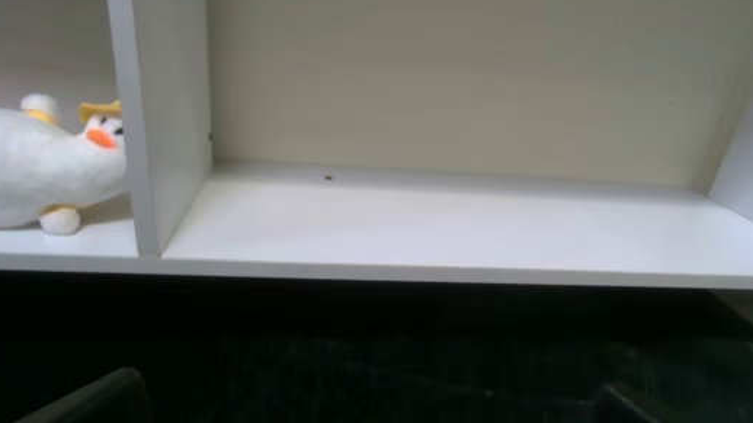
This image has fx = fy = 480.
Along the approach direction, how far is the goose plush past the fingertips?
A. 39 cm
B. 5 cm
C. 10 cm
D. 19 cm
D

Do you need to move left to be aligned with the goose plush?
A. No
B. Yes
B

